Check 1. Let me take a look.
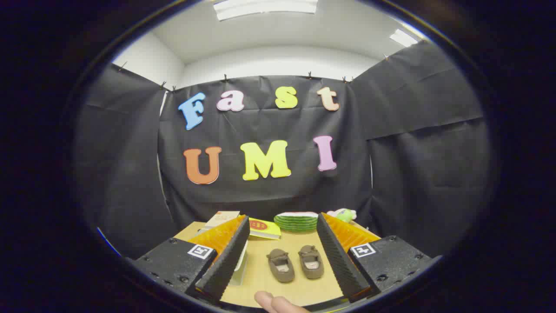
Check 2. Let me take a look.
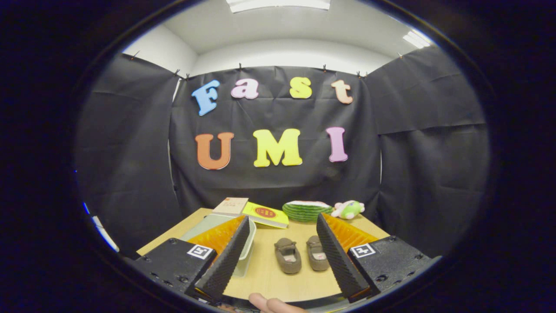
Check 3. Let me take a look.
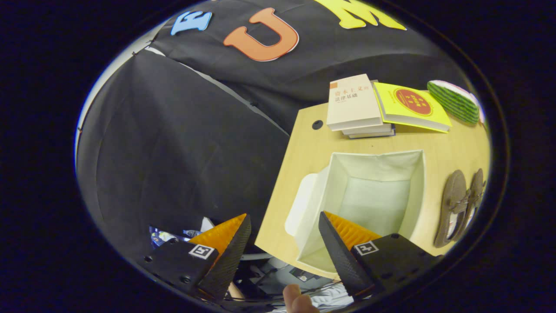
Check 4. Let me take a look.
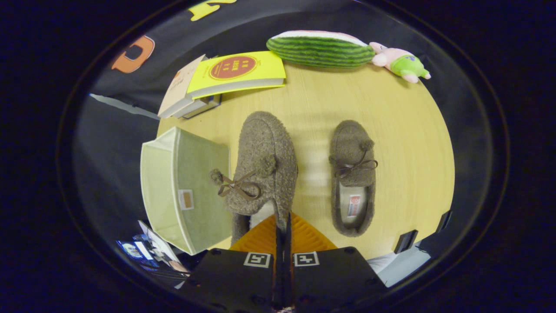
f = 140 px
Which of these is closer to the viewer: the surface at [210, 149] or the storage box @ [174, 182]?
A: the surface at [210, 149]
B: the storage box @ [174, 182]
B
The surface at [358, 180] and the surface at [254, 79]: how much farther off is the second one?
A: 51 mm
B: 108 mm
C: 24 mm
B
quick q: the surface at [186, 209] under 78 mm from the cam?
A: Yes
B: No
B
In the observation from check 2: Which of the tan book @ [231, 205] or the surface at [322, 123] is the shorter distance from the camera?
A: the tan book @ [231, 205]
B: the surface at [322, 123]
A
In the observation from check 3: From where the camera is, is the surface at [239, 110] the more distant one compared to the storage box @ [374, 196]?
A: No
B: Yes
B
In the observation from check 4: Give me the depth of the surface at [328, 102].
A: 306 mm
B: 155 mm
A
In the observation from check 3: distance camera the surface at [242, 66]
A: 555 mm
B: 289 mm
A
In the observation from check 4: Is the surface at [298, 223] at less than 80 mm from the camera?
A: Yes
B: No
B
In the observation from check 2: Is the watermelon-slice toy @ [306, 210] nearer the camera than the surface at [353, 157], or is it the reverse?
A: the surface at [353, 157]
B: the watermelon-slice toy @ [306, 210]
B
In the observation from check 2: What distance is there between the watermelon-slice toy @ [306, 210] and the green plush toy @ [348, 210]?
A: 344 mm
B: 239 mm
B
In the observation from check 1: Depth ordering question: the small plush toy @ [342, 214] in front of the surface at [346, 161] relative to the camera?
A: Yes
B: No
A
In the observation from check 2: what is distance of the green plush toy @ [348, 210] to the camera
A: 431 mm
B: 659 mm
B
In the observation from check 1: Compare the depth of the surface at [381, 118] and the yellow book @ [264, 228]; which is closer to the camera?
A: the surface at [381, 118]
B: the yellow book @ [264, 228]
B
